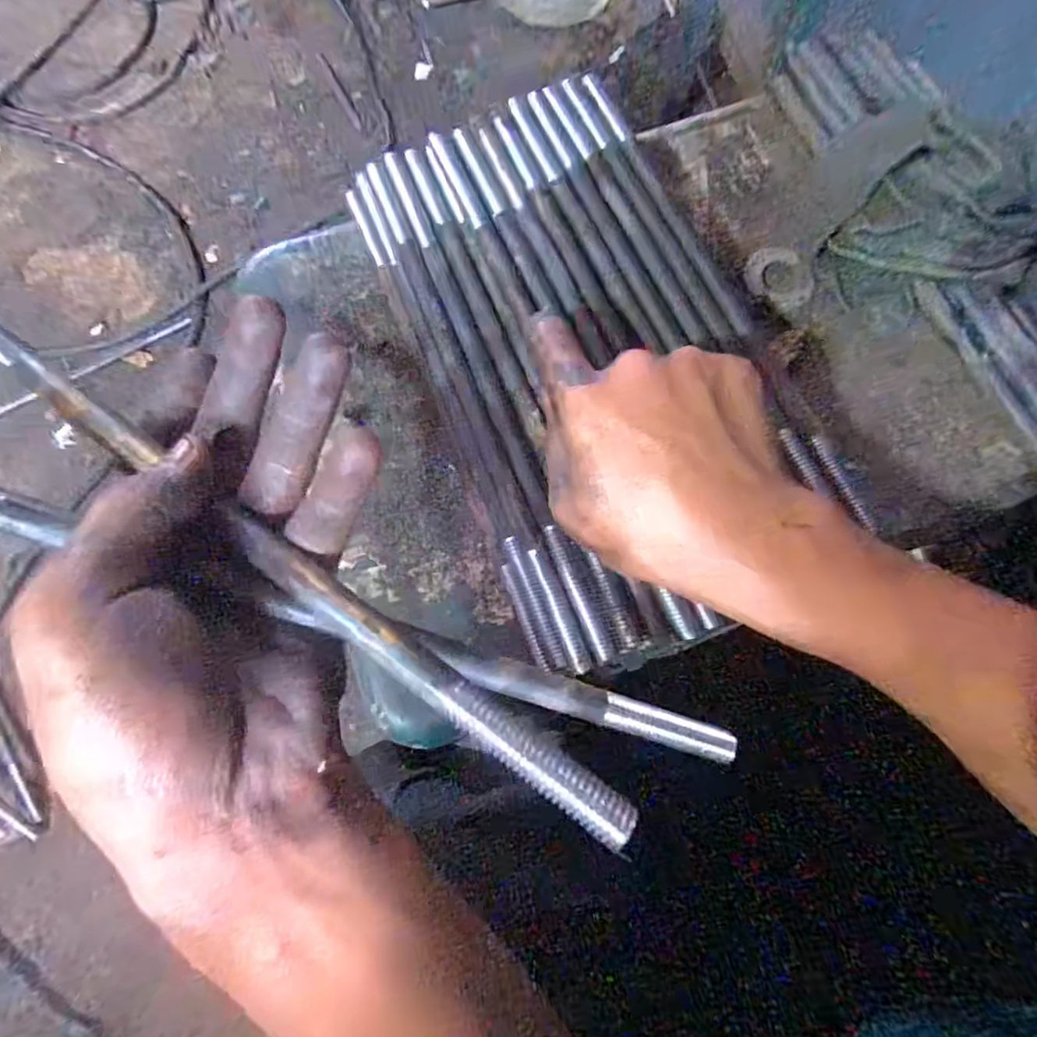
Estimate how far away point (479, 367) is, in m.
0.29
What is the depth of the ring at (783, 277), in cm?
36.3
